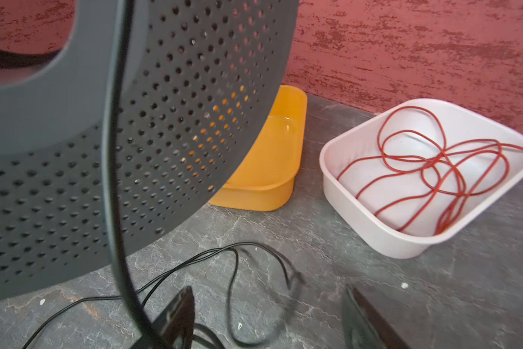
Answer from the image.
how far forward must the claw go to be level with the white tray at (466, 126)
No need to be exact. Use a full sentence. Projected onto the approach axis, the distance from the fingertips to the white tray at (466, 126) comes to 10 inches.
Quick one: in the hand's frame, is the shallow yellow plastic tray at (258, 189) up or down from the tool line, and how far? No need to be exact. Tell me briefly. You'd move 2 inches down.
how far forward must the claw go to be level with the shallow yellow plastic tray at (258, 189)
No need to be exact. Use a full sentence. Projected onto the approach axis, the distance from the fingertips to the shallow yellow plastic tray at (258, 189) comes to 7 inches.
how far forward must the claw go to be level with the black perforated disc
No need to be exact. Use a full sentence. Projected onto the approach axis, the distance from the fingertips to the black perforated disc comes to 1 inch.
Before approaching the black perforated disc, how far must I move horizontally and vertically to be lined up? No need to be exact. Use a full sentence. To aim the arm at the black perforated disc, jog it 1 inch to the left and 3 inches up.
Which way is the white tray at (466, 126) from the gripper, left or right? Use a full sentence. To bring the tool in line with the white tray at (466, 126), nudge it right.
